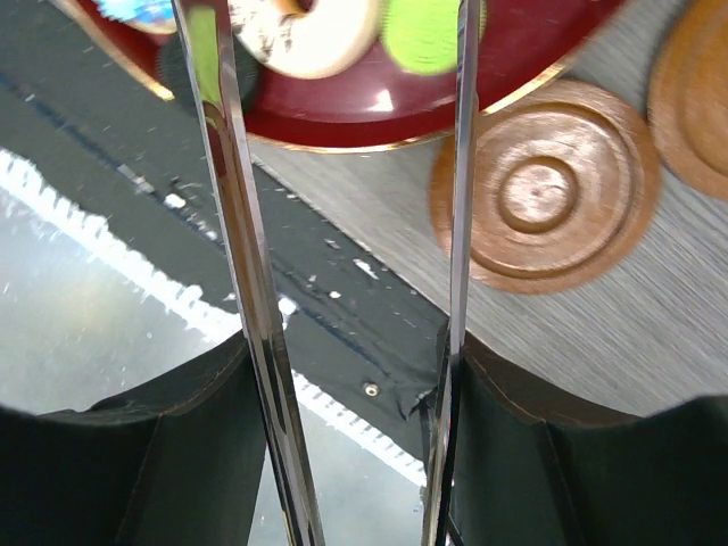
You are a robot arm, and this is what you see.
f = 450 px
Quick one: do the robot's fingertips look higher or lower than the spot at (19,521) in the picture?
Higher
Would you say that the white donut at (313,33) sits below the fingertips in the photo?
No
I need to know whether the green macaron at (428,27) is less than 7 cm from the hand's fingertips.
No
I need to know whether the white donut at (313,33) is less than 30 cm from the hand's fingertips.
Yes
